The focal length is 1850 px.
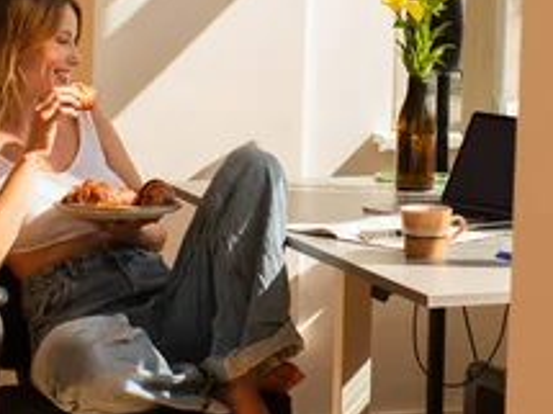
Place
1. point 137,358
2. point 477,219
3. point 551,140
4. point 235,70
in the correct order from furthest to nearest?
point 235,70, point 477,219, point 137,358, point 551,140

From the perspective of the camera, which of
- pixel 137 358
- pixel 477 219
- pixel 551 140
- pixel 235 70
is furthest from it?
pixel 235 70

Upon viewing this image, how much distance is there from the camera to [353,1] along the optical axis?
476 centimetres

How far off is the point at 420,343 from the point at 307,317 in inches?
14.3

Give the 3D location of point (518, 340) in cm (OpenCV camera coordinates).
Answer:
(30, 17, 231)

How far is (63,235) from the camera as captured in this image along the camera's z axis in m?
3.49

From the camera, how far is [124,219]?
3454 millimetres

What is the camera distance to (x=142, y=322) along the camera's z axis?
348cm

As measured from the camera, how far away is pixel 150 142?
15.1 feet

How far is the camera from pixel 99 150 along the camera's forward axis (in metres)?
3.79

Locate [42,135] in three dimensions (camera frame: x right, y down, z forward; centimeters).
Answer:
(-43, -13, 345)

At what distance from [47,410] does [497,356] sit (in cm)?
168

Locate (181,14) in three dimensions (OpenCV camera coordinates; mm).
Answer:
(-235, -477, 4584)

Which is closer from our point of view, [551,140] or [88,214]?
[551,140]

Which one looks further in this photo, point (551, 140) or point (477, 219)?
point (477, 219)

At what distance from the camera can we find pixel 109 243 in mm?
3535

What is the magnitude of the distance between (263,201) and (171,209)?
24cm

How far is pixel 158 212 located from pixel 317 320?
1.32 m

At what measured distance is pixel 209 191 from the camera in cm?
340

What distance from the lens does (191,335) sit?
3.42m

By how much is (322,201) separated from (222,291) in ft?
2.85

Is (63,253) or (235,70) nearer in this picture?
(63,253)

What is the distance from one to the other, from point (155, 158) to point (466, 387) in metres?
1.10
